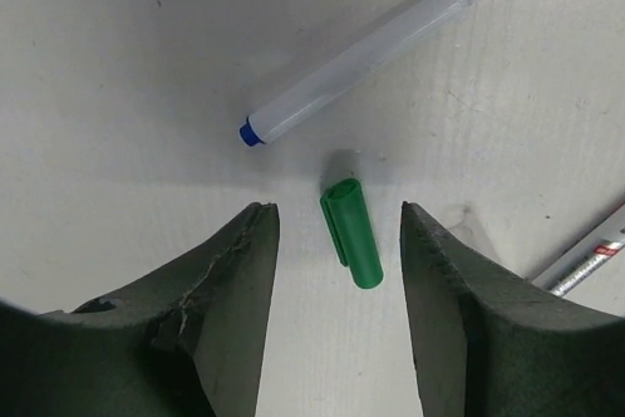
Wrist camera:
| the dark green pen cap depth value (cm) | 16.1 |
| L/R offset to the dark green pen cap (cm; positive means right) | 0.5 |
